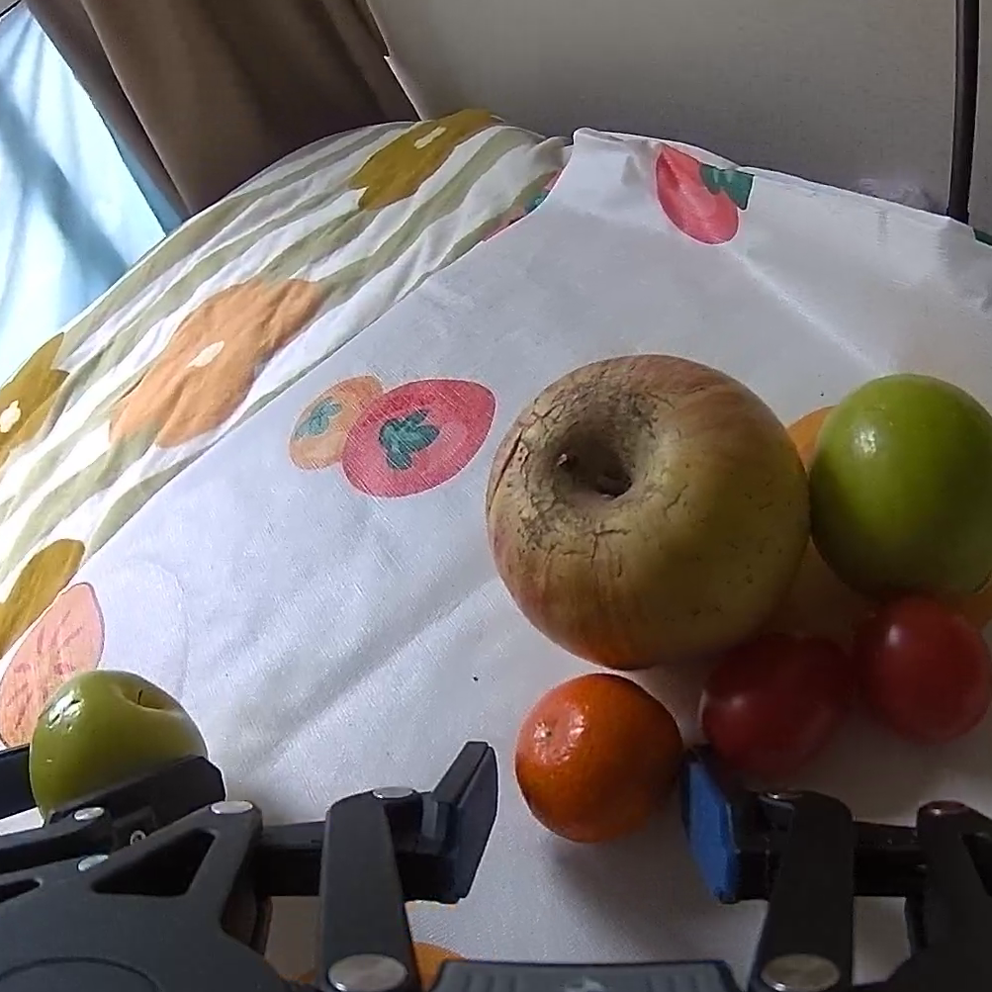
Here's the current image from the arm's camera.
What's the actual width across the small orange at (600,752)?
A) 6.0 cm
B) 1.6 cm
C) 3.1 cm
C) 3.1 cm

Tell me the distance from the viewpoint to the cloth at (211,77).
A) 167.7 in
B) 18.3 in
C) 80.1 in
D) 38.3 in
D) 38.3 in

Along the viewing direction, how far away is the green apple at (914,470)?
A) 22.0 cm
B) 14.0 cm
B) 14.0 cm

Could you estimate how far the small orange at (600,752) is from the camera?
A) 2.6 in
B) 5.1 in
B) 5.1 in

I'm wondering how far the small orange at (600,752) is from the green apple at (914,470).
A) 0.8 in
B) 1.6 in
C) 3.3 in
C) 3.3 in

